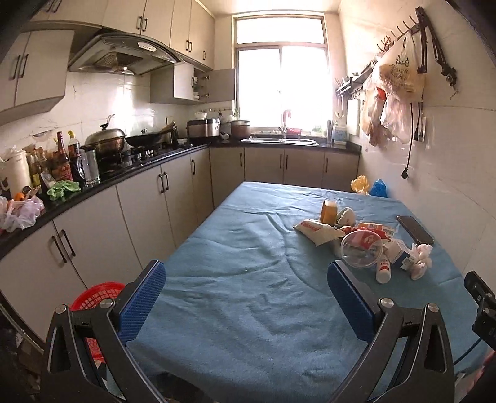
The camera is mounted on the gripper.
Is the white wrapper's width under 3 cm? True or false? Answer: false
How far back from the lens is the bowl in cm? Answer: 32.0
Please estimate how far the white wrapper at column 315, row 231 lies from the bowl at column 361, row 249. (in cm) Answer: 11.0
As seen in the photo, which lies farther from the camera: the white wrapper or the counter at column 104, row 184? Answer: counter
